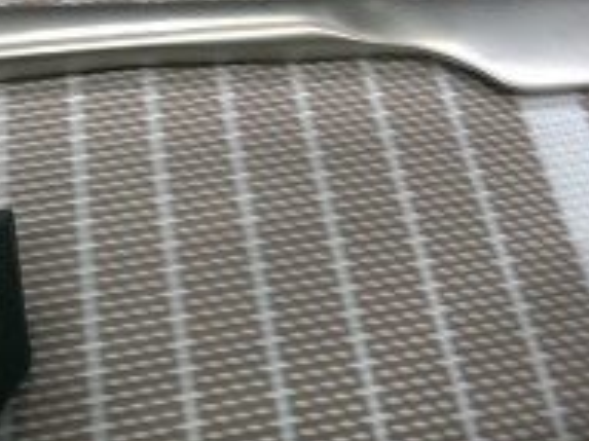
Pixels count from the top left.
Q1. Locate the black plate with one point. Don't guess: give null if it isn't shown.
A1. null

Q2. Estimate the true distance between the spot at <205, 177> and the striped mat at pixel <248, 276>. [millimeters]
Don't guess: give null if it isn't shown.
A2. 18

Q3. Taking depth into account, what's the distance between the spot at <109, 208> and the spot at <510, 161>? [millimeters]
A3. 67

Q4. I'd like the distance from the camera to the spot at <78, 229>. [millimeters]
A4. 104

